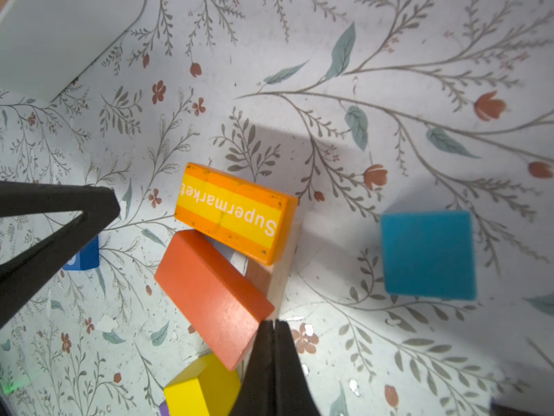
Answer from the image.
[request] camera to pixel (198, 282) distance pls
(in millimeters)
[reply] 110 mm
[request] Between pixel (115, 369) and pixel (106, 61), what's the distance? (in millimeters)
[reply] 259 mm
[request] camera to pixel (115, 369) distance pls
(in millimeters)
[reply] 204 mm
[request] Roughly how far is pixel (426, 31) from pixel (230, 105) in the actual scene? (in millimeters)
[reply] 115 mm
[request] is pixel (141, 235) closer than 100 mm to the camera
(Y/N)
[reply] N
